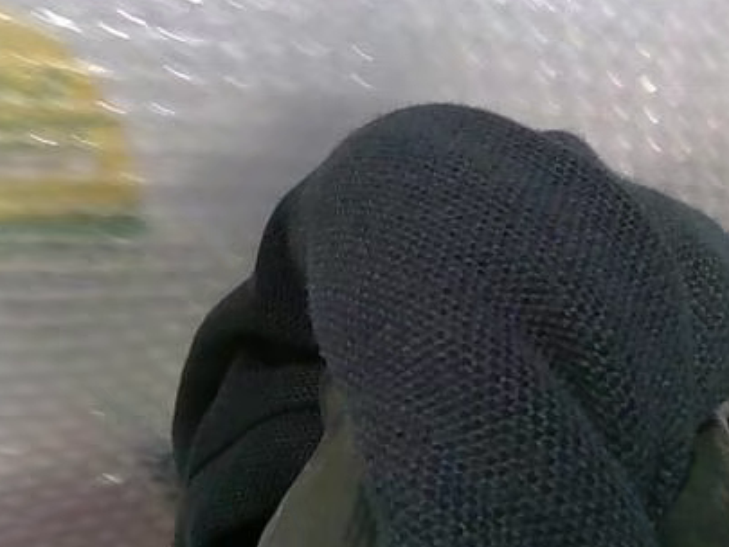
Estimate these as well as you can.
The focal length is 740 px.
Distance from camera to the point at (594,506): does it exceed 3 cm?
(a) Yes
(b) No
a
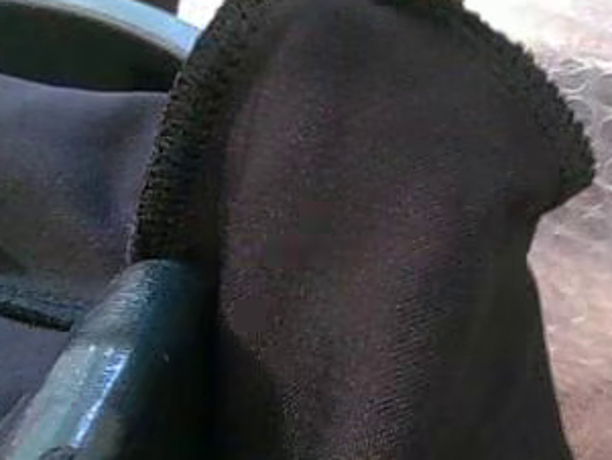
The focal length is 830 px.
Distance from camera to the point at (228,381): does it exceed 20 cm?
(a) Yes
(b) No
b
